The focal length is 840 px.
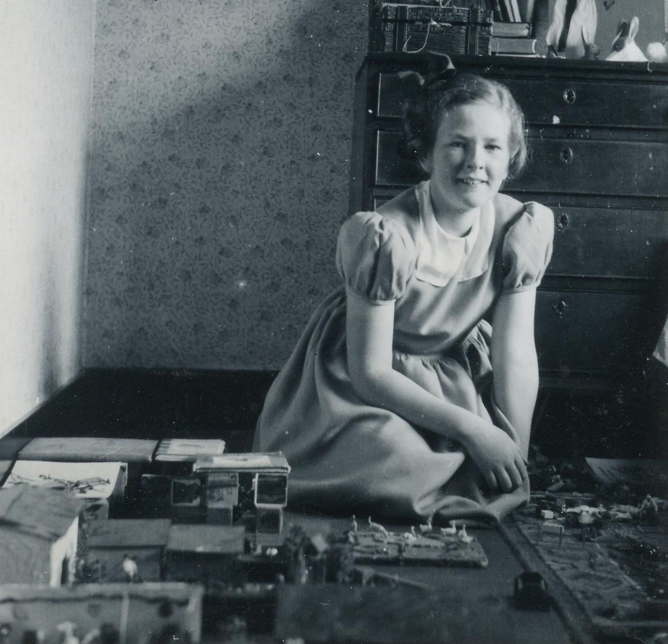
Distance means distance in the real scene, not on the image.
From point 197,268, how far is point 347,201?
1.62 feet

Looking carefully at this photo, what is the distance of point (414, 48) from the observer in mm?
2109

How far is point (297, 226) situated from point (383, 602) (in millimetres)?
1608

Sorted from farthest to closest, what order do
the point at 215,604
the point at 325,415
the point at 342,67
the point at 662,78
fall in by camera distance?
1. the point at 342,67
2. the point at 662,78
3. the point at 325,415
4. the point at 215,604

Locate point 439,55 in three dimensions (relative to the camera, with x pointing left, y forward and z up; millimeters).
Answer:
(-210, 1662, 528)

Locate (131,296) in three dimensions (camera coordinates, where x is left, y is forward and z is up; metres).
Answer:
(0.61, 2.51, 0.08)

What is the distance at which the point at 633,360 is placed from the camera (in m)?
2.14

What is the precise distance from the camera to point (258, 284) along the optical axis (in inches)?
99.7

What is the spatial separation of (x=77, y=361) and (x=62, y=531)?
1442mm

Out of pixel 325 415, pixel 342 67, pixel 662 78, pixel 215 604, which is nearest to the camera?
pixel 215 604

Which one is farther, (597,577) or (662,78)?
(662,78)

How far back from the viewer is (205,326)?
2.54 metres

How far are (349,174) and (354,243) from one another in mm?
1056

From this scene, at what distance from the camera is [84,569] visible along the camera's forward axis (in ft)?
3.63

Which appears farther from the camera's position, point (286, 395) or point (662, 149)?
point (662, 149)

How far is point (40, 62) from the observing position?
1.69 metres

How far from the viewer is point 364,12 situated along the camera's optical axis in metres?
2.46

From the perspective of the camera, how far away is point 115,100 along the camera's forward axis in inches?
96.5

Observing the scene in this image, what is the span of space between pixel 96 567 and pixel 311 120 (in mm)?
1663

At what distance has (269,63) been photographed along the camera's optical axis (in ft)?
8.09

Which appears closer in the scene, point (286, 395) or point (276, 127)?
point (286, 395)

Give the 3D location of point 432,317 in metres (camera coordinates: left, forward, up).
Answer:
(-0.18, 1.55, 0.01)

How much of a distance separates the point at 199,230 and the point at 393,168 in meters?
0.70
